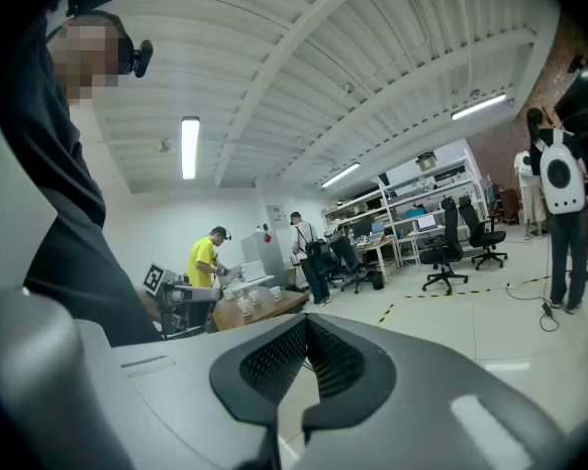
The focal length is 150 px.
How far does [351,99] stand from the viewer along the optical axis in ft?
5.513

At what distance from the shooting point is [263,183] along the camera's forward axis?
3.486m

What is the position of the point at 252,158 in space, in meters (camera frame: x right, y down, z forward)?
(-0.821, -1.464, 2.751)

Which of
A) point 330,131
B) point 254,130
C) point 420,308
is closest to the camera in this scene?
point 420,308

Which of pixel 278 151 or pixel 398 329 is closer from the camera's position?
pixel 398 329

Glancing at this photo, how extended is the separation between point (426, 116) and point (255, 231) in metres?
4.350

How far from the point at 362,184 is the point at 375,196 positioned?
3.207 feet

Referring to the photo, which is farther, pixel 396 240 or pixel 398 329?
pixel 396 240

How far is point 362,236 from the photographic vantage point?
10.506 ft

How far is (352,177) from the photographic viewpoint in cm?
410.2

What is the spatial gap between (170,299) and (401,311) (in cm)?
205.9

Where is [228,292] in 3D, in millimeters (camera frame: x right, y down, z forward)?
(-636, 556, 1378)

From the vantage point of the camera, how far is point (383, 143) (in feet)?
9.633

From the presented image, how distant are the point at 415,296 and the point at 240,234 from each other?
10.463ft

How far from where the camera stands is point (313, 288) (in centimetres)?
246.2

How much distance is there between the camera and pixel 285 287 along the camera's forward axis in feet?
7.676

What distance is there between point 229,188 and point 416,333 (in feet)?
12.657

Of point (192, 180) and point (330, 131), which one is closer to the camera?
point (330, 131)

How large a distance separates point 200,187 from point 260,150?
4.628ft

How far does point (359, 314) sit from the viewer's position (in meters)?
1.730

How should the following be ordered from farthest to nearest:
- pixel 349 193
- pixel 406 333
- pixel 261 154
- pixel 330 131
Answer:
pixel 349 193 > pixel 261 154 > pixel 330 131 > pixel 406 333

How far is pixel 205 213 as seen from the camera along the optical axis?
2.771m

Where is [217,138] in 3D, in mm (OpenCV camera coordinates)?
(-1120, -1387, 1905)
